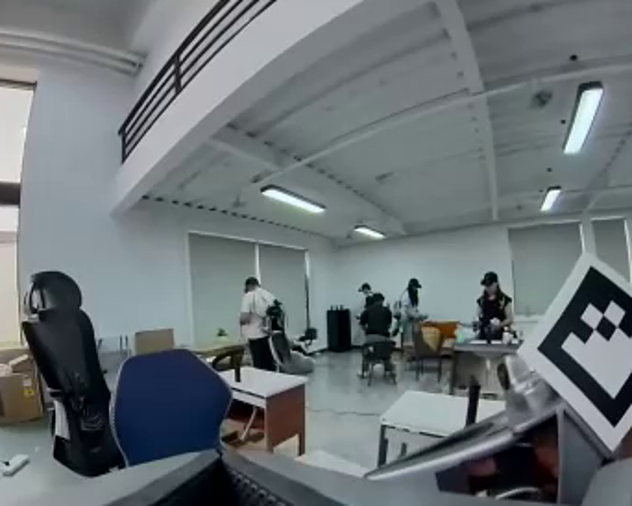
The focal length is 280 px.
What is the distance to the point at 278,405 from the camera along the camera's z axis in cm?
147.4

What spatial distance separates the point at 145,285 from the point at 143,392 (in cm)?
307.9

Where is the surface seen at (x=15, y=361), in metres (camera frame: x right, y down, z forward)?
(-2.618, 0.856, 1.397)

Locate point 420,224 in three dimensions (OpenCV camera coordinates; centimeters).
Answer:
(215.5, -62.0, 611.2)

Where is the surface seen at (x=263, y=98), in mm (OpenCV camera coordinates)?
(-352, -1261, 2207)

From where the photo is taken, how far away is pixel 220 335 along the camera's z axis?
3.922 m

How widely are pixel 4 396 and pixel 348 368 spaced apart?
4983 mm

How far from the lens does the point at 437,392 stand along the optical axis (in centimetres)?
342.0

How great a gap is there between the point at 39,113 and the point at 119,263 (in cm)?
233.7

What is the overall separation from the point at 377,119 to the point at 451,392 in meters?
3.019

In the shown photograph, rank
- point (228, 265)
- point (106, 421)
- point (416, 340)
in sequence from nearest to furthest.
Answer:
point (106, 421), point (416, 340), point (228, 265)

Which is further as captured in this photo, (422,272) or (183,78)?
(422,272)

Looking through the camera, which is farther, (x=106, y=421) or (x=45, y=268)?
(x=45, y=268)

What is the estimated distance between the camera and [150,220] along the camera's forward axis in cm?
349.2

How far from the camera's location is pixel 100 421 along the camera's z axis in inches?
27.34

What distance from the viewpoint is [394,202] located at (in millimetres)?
5016

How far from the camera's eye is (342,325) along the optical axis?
19.945 ft

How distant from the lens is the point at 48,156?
2.437 metres

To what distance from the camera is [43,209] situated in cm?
230.0

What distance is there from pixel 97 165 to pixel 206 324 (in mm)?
2842

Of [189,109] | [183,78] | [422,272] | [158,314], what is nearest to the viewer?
[189,109]

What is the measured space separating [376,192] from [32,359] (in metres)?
4.953

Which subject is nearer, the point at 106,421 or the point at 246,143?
the point at 106,421
